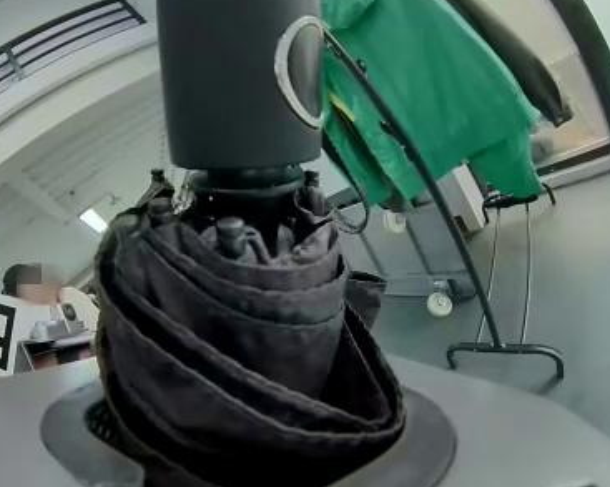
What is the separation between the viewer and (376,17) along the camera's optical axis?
490 millimetres

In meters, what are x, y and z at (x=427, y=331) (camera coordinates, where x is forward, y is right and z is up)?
(1.238, 0.630, -0.444)

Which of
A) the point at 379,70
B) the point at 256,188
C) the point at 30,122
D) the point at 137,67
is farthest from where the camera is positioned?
the point at 137,67

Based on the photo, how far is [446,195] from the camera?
1.576m

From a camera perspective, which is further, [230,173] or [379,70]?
[379,70]

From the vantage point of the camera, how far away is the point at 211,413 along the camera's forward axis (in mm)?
55

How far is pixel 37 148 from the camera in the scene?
111.0 centimetres

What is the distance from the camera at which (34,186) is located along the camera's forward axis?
5.101 ft

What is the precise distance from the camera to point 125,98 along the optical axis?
1530mm

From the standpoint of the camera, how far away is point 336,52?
1.587ft

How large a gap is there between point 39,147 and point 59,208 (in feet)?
5.138

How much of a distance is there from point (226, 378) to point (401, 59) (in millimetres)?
732

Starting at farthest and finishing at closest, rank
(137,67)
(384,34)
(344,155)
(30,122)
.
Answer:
(137,67)
(30,122)
(344,155)
(384,34)

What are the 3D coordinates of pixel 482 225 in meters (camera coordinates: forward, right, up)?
(1.535, 1.162, 0.100)

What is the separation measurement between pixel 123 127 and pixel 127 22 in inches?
44.03

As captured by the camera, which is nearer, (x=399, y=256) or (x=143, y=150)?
(x=399, y=256)

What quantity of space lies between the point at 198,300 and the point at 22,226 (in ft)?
12.107

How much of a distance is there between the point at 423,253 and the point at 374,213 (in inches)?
13.15

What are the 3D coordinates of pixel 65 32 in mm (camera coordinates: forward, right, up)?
(1160, -2083, 1956)

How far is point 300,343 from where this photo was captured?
7.1 cm

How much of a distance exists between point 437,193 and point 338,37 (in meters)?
0.477

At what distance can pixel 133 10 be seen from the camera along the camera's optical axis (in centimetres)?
153.6

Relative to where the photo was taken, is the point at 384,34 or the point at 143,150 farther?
the point at 143,150
